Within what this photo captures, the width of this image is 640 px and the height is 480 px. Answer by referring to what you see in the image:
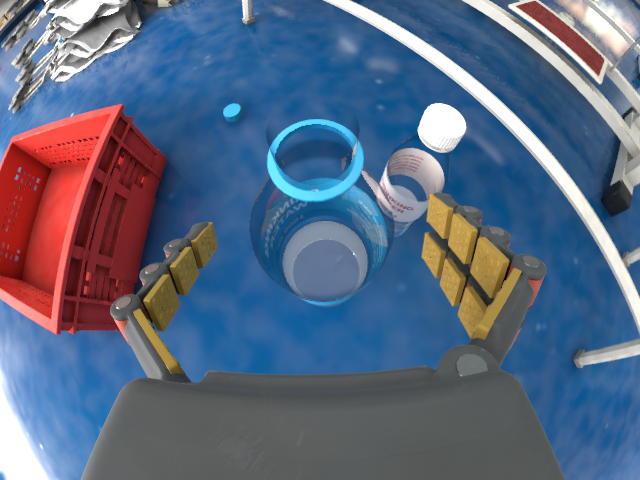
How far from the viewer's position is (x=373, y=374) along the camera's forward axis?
55 millimetres

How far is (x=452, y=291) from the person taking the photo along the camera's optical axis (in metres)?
0.130

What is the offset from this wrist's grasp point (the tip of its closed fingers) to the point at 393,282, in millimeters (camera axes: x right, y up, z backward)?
(103, -66, -211)

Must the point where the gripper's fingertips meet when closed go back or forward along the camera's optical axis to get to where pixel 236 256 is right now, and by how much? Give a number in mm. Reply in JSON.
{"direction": "forward", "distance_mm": 228}

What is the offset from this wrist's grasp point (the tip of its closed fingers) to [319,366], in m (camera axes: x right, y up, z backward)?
(-0.001, -0.178, -0.184)

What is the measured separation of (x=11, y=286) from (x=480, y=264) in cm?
66.6

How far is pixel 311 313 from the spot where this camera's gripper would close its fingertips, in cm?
23.0

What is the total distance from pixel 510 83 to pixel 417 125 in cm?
32.8

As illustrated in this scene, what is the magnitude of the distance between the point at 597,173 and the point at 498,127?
12.42 inches

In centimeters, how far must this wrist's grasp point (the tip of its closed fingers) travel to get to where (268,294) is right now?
23.9

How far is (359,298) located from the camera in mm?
376

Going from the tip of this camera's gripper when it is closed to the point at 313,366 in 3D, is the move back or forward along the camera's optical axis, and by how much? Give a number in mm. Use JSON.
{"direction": "forward", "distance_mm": 185}

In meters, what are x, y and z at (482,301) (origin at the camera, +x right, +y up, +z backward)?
(0.071, -0.027, -0.107)

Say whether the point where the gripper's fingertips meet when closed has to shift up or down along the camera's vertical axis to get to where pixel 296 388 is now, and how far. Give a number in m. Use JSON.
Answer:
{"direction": "down", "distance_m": 0.037}

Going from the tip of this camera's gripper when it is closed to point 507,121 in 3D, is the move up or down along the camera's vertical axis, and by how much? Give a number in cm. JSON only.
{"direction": "up", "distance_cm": 12.8}

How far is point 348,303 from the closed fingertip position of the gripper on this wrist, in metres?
0.229

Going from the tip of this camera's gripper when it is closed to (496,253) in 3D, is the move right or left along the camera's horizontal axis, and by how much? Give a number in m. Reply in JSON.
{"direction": "right", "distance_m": 0.068}

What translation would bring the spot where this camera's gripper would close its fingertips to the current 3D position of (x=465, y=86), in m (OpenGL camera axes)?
(0.172, 0.176, -0.096)

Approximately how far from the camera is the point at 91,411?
329 millimetres

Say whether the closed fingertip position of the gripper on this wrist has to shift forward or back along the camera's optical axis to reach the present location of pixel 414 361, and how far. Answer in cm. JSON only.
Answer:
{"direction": "forward", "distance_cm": 18.0}
